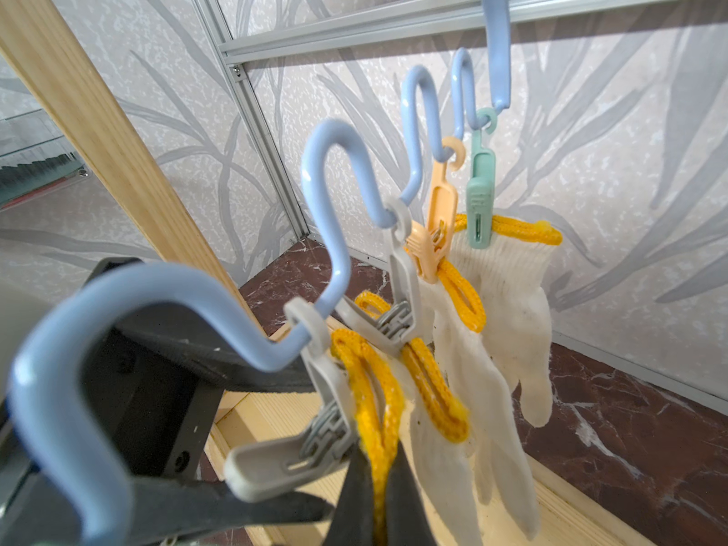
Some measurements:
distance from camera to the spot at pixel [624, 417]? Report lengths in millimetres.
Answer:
Approximately 351 mm.
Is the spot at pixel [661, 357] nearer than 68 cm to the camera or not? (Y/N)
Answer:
Y
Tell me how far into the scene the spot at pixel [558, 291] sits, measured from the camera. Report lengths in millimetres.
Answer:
Around 431 mm.
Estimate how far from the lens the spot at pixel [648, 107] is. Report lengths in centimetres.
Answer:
It's 26.5 cm away.
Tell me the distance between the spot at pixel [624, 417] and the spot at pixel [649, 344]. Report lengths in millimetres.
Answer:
Looks like 99 mm.
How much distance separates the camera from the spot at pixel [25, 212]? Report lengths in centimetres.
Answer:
It's 49.8 cm away.
